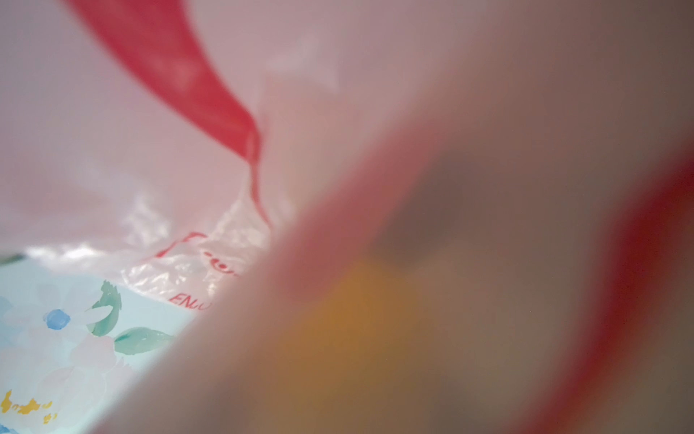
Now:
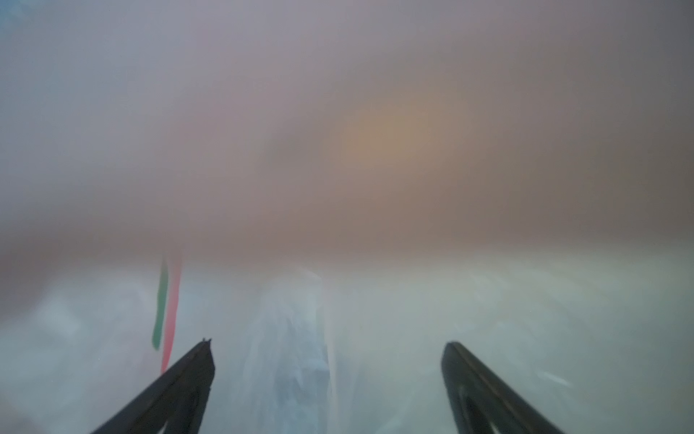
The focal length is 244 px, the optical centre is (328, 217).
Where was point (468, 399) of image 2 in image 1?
on the gripper
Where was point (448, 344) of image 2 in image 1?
moved
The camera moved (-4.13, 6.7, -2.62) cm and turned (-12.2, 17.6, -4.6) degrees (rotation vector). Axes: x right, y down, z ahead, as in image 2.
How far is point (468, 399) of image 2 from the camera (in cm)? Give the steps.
Match in image 1: it moves with the camera, so can't triangulate
Estimated depth ≈ 7.5 cm
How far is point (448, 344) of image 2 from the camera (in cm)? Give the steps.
Match in image 1: it moved, so can't triangulate
Estimated depth ≈ 9.3 cm
